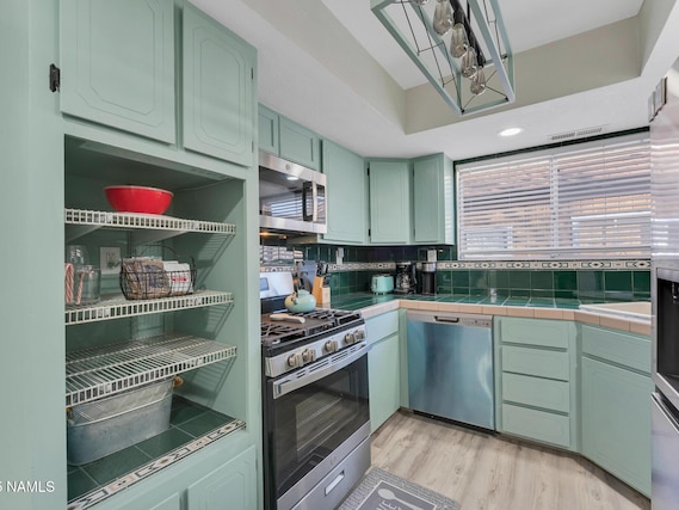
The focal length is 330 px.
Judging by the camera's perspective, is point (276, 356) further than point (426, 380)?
No

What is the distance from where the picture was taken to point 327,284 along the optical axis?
2508 millimetres

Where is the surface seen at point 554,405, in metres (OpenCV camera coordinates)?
(1.33, 0.93, 2.02)

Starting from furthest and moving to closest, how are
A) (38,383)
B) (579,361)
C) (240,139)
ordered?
1. (579,361)
2. (240,139)
3. (38,383)

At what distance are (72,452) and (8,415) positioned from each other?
0.27 m

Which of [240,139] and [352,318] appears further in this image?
[352,318]

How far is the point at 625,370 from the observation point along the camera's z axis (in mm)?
1701

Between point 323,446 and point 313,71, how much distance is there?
180 centimetres

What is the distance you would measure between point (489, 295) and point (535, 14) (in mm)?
1941

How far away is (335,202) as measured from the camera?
2436 mm

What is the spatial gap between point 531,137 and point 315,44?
6.09ft

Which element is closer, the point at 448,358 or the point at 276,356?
the point at 276,356

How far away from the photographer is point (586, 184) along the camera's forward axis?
99.8 inches

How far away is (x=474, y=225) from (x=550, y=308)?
1.13 m

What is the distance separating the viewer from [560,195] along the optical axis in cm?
264

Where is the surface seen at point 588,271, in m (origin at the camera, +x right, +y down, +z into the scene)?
(1.92, 0.13, 2.50)

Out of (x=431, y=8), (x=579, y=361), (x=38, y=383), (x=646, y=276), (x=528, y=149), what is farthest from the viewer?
(x=528, y=149)

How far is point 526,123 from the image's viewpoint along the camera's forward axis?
217cm

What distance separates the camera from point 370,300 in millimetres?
2560

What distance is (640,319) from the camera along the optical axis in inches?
65.5

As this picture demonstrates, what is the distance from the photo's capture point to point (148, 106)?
0.97 m

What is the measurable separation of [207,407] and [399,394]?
5.17 ft

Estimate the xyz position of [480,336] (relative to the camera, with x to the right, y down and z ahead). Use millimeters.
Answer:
(962, 554, 2219)
